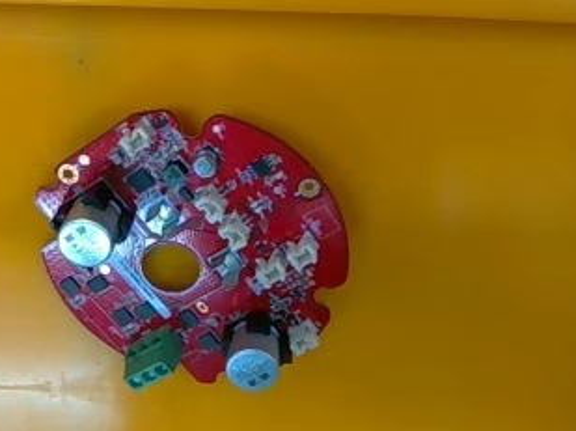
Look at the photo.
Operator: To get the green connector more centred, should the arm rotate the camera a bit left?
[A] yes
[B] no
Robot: A
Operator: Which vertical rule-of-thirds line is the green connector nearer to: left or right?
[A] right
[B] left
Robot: B
